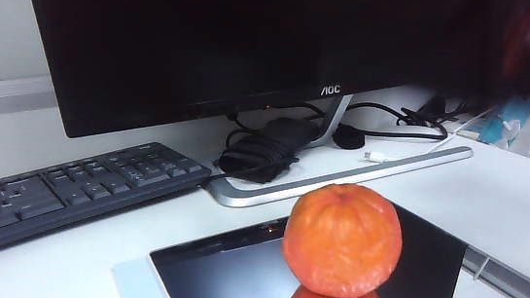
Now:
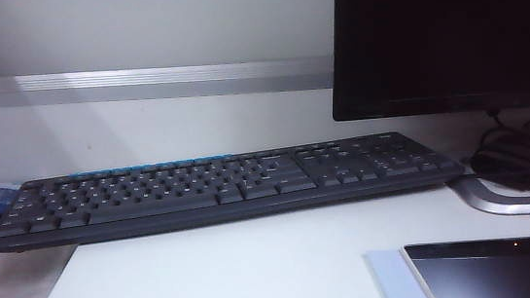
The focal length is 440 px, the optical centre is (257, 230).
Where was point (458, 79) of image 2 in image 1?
[182, 90]
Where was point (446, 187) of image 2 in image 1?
[201, 189]
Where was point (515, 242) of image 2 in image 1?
[246, 232]
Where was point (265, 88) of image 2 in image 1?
[6, 108]
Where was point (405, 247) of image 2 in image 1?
[150, 254]
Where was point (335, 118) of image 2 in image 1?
[68, 135]
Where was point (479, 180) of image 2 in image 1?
[227, 179]
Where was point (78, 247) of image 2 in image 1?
out of view
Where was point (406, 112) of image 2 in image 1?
[141, 124]
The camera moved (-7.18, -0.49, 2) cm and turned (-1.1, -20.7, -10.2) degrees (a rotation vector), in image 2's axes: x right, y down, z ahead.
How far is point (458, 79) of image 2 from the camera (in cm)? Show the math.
Same point in image 1: (182, 90)
Lens distortion: small
With the camera's turn undone = (182, 90) rotated by (1.1, 20.7, 10.2) degrees = (370, 82)
Disparity in x = 370 − 458 = -88 px
Pixels from centre = 370 − 257 = 113 px
Depth = (focal length × move right − pixels from centre × move ahead) / disparity = (440 × (-7.18) − 113 × 2) / (-88) = (-3159.2 − 226) / (-88) = -3385.2 / (-88) = 38.5 cm
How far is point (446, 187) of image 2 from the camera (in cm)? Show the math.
Same point in image 1: (201, 189)
Lens distortion: small
With the camera's turn undone = (201, 189) rotated by (1.1, 20.7, 10.2) degrees = (371, 184)
Disparity in x = 371 − 446 = -75 px
Pixels from centre = 371 − 257 = 114 px
Depth = (focal length × move right − pixels from centre × move ahead) / disparity = (440 × (-7.18) − 114 × 2) / (-75) = (-3159.2 − 228) / (-75) = -3387.2 / (-75) = 45.2 cm
